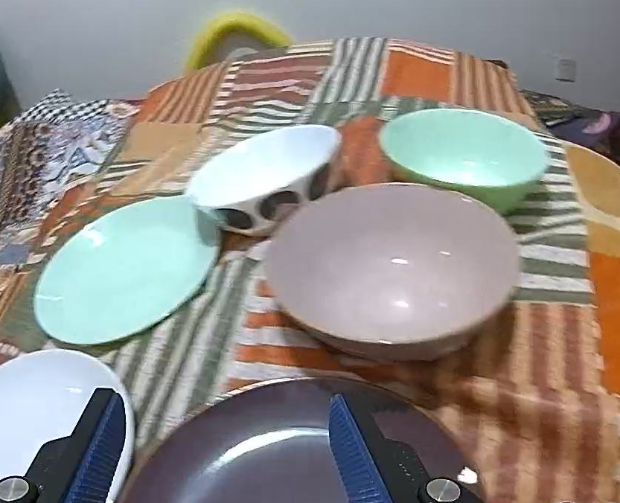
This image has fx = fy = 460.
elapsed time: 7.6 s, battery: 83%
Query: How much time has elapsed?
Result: 7.6 s
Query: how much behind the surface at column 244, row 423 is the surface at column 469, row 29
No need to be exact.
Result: 122 cm.
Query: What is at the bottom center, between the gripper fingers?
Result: A dark brown plate
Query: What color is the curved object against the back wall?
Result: Yellow
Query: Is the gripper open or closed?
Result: The gripper is open.
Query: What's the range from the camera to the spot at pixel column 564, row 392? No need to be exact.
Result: 21 cm.
